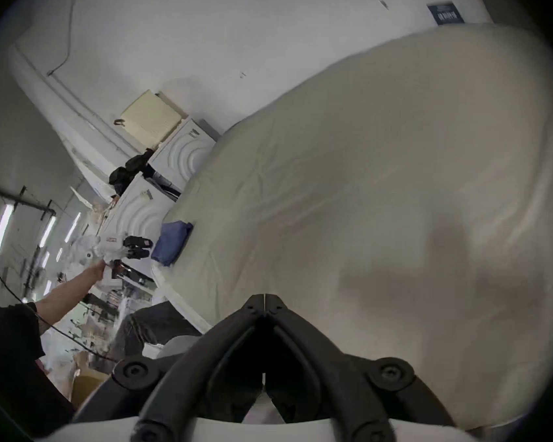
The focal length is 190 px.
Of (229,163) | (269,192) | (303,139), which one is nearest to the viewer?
(269,192)

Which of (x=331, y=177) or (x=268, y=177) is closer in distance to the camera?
(x=331, y=177)

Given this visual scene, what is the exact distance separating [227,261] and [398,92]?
475mm

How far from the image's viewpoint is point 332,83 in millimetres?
519

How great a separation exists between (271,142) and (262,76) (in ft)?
2.712

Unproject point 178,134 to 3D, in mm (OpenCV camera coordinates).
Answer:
(-777, -685, 1237)

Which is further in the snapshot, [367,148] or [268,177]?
[268,177]

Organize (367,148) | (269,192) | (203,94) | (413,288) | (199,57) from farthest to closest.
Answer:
(203,94) → (199,57) → (269,192) → (367,148) → (413,288)

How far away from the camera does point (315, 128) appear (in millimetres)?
390

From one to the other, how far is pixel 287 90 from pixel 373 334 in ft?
4.219

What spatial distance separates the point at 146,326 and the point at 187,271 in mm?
607

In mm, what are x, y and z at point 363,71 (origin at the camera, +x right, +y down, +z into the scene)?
(284, -468, 423)

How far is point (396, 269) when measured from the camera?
14.6cm

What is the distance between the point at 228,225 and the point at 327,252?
26.1 cm

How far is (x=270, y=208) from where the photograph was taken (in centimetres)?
33.1

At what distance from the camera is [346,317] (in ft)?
0.502

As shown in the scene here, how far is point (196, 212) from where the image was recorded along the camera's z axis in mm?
631

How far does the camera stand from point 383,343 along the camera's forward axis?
0.385ft

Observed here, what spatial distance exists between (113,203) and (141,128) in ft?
2.141

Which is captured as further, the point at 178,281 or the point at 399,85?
the point at 178,281

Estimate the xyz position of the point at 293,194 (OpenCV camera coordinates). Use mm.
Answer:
(28, -45, 311)

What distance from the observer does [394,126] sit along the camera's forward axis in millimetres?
231

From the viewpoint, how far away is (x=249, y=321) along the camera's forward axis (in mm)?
79
